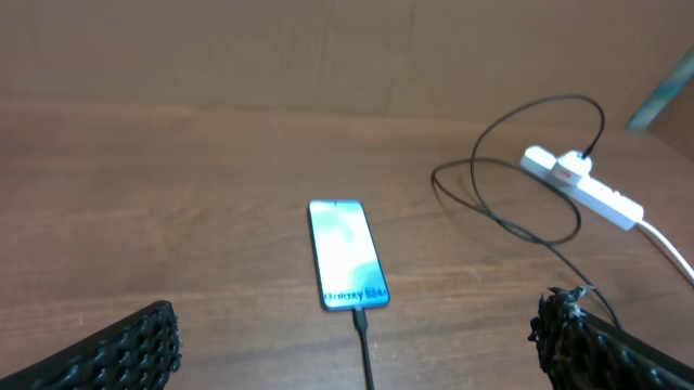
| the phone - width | 7 cm |
